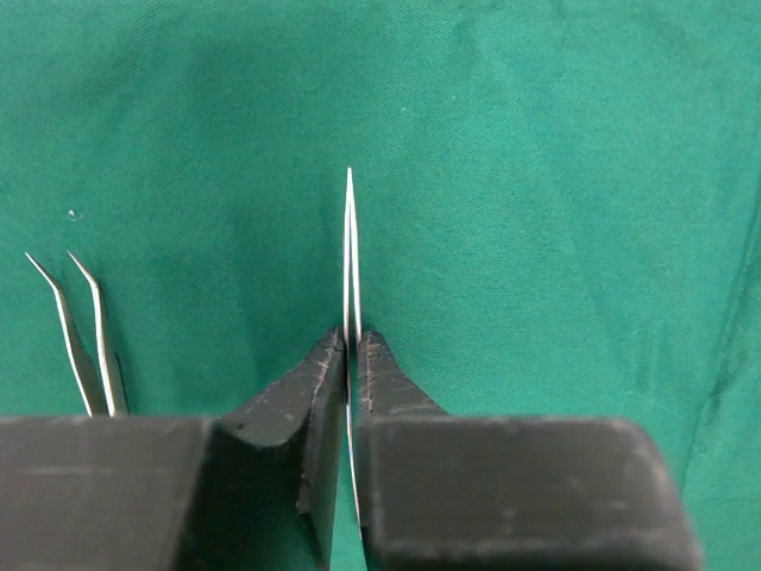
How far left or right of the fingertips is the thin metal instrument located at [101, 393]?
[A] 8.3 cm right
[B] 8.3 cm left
B
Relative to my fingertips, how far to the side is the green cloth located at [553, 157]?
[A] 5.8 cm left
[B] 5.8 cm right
B
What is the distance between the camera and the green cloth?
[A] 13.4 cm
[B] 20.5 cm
A
